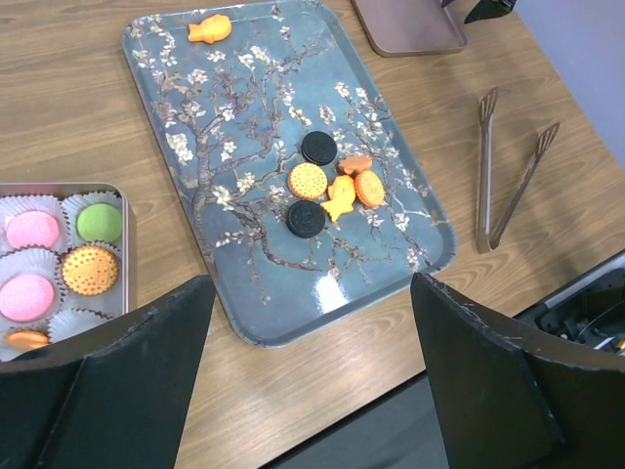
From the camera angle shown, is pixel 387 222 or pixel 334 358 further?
pixel 387 222

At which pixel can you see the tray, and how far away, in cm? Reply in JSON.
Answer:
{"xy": [205, 147], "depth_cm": 46.2}

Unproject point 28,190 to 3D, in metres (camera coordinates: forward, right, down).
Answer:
(0.357, -0.271, -0.045)

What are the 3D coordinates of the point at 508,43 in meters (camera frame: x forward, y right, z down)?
(0.695, 0.354, -0.357)

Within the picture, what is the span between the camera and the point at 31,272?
36.5cm

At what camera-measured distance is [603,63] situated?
68.3 cm

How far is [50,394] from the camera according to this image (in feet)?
0.20

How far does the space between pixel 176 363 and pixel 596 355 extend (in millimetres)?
104

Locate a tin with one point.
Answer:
[122, 283]

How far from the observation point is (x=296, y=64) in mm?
539

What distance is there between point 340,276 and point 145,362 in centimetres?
37.2

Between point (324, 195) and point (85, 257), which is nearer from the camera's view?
point (85, 257)

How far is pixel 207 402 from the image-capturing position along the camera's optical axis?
38.3 cm

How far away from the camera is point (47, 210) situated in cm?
38.0

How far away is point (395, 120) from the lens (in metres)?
0.56

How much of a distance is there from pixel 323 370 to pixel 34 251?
313 mm

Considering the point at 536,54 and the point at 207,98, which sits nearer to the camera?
the point at 207,98

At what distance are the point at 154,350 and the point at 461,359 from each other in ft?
0.26

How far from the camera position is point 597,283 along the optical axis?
0.56 meters
